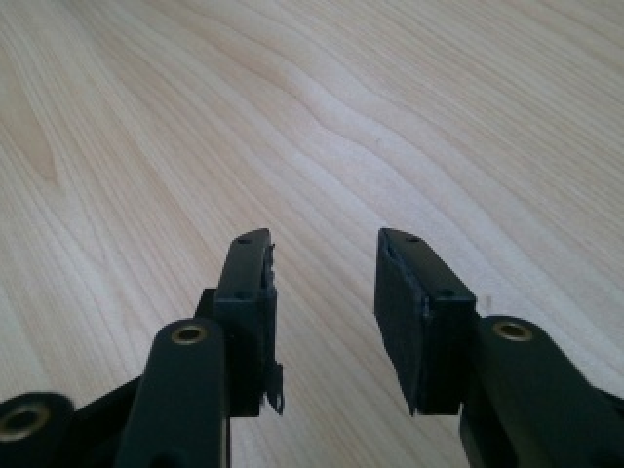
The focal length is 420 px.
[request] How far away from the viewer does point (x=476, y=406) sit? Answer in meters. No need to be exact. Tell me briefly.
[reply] 0.07 m, roughly.
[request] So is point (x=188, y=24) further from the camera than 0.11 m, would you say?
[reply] Yep.
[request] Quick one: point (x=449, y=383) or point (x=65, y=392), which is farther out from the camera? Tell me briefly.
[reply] Point (x=65, y=392), I'd say.
